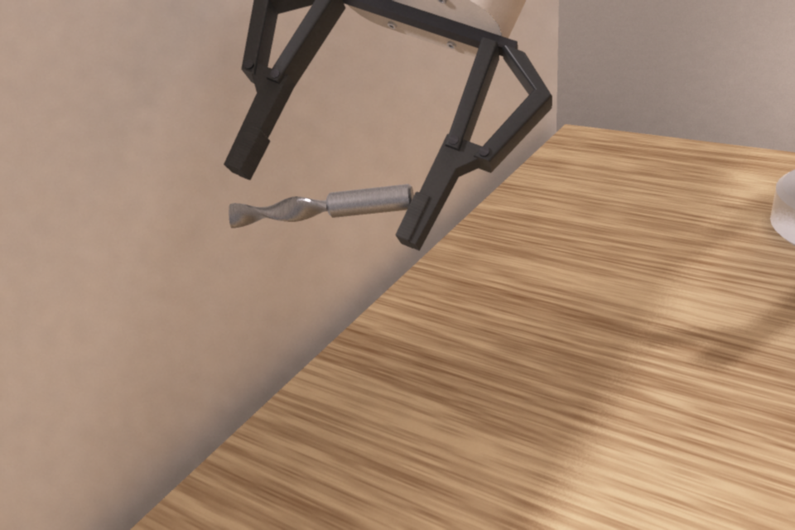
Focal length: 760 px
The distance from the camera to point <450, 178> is 34.3 cm.
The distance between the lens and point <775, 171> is 69.6 cm.
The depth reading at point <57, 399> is 36.6 cm.
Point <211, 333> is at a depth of 44.8 cm.
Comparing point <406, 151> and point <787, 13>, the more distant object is point <787, 13>.
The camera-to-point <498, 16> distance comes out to 34.8 cm.
